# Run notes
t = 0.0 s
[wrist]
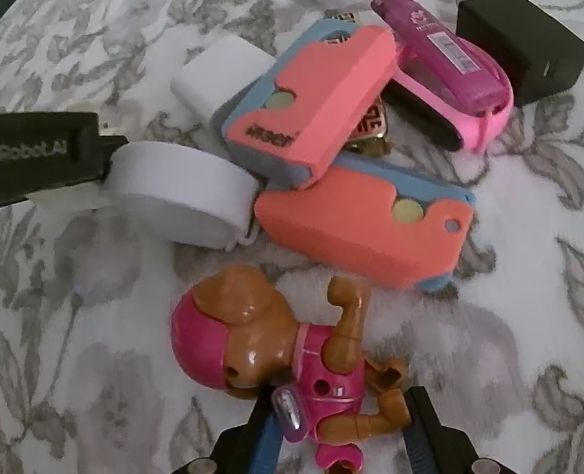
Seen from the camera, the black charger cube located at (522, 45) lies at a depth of one hundred twenty-two millimetres.
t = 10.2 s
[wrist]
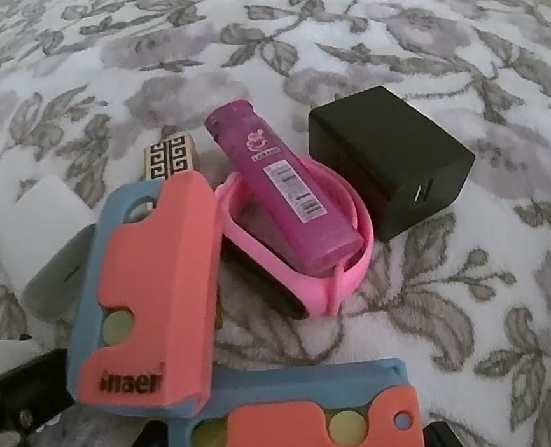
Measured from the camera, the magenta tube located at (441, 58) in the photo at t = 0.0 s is one hundred thirty millimetres away.
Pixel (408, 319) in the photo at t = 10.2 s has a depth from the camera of one hundred twenty-five millimetres.
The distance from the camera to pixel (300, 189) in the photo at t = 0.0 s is one hundred thirty millimetres.
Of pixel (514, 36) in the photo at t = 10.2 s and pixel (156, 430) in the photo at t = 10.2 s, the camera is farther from pixel (514, 36) in the photo at t = 10.2 s.
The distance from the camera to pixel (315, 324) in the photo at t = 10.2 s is one hundred twenty-six millimetres.
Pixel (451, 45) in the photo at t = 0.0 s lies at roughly one hundred thirty-one millimetres from the camera.
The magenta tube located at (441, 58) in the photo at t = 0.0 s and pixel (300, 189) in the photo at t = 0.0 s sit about seventy-seven millimetres from each other.
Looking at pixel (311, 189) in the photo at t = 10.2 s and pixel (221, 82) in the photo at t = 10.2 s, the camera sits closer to pixel (311, 189) in the photo at t = 10.2 s.
